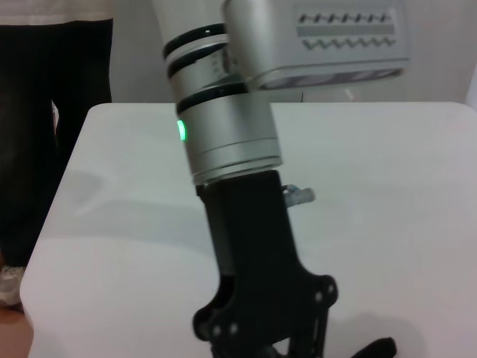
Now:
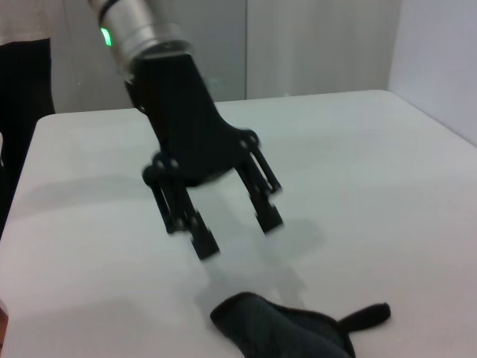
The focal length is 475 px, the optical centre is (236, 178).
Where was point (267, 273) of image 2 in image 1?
hidden
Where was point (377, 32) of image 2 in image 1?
[459, 37]
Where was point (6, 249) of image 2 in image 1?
[41, 253]
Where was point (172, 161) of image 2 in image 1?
moved
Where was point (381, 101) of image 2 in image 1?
[459, 118]
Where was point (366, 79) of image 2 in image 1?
[440, 87]
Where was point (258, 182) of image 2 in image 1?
moved
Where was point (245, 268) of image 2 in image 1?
hidden
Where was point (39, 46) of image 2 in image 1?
[101, 26]
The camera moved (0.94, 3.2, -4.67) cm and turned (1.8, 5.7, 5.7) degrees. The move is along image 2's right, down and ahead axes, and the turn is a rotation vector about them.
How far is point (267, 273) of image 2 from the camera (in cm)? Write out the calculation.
Match in image 1: hidden, so can't triangulate
Depth ≈ 42.8 cm
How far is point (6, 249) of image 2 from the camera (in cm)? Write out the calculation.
Match in image 1: (41, 253)
Lens distortion: small
Corrected for the turn = (41, 253) rotated by (-1.8, -5.7, -5.7) degrees = (-8, 295)
Disparity in y = 295 - 249 = 46 px
Pixels from centre = 295 - 178 = 117 px
Depth = (focal length * move down - pixels from centre * move ahead) / disparity = (475 * 3.2 - 117 * (-4.67)) / 46 = (1520 - (-546.39)) / 46 = 2066.39 / 46 = 44.9 cm
